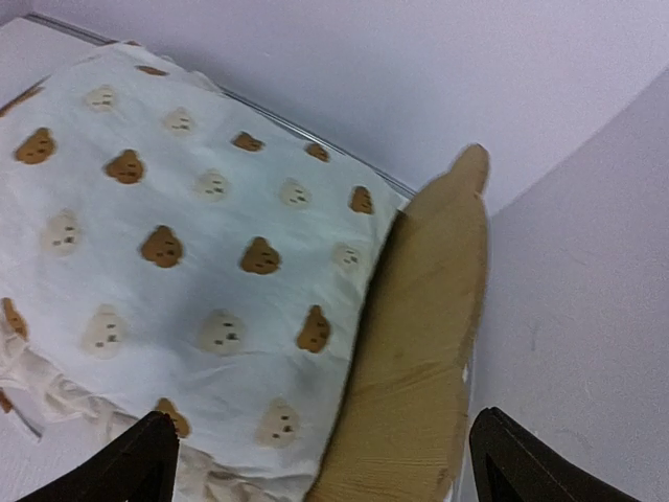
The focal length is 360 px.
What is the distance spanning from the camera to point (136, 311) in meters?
0.219

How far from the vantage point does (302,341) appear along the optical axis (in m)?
0.277

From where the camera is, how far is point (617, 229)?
403mm

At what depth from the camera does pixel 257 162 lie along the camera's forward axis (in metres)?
0.342

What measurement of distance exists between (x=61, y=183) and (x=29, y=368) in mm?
144

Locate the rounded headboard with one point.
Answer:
(418, 344)

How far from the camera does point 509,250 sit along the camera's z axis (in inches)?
24.61

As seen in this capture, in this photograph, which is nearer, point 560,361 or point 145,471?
point 145,471

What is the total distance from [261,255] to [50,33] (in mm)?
692

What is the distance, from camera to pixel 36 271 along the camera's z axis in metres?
0.189

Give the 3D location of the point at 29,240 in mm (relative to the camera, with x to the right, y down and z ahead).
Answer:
(-208, -8, 191)

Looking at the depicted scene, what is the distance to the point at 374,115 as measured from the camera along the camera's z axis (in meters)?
0.594

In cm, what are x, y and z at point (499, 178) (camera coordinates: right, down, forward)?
(32.4, -13.8, 61.6)

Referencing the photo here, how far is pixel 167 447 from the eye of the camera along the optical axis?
9.4 cm

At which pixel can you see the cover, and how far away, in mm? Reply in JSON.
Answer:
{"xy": [188, 251], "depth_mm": 263}

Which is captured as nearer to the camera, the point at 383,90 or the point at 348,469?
the point at 348,469

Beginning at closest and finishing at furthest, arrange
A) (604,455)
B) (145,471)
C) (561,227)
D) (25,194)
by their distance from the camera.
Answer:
(145,471)
(25,194)
(604,455)
(561,227)

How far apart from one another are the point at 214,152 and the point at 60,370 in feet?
0.770

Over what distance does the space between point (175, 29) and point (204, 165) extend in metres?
0.441
